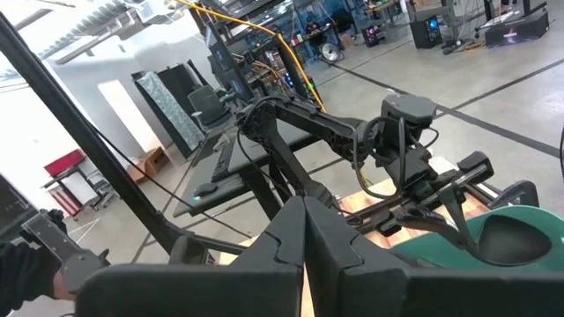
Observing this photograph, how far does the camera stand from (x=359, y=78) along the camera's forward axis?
16.672ft

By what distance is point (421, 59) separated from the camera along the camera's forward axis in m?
4.474

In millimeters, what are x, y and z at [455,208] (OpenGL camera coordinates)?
(241, -66, -387)

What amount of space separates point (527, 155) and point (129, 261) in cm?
368.4

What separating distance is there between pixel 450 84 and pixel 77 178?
6.182 meters

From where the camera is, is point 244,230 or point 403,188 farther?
point 244,230

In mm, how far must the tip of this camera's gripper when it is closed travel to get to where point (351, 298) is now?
54

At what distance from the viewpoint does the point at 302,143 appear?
1145 millimetres

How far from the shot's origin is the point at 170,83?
5383mm

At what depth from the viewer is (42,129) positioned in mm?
4906

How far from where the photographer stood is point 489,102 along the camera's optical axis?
8.553 ft

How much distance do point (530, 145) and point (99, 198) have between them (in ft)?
20.357

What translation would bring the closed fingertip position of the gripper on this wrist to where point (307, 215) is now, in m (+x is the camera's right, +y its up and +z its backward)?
(-0.002, 0.002, 0.021)

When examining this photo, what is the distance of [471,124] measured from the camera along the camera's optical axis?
2.457 metres

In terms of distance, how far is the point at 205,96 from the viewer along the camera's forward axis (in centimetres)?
497.9

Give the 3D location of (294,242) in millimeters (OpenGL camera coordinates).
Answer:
(4, -20, -69)

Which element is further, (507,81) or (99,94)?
(99,94)

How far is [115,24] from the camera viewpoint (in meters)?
4.931

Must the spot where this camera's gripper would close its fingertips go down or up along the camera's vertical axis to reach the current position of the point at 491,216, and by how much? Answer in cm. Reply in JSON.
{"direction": "down", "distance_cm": 7.8}

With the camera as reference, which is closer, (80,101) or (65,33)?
(65,33)

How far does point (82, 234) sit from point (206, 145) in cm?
243.7

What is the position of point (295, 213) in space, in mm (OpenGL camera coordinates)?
(5, -16, -88)

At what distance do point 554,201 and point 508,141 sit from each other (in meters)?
0.675

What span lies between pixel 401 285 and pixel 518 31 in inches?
182.27

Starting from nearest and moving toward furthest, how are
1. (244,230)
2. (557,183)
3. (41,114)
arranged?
(557,183) < (244,230) < (41,114)

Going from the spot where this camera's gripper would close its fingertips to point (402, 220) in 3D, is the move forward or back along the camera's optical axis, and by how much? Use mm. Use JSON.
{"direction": "forward", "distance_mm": 321}

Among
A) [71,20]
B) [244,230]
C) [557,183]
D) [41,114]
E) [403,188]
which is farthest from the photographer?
[41,114]
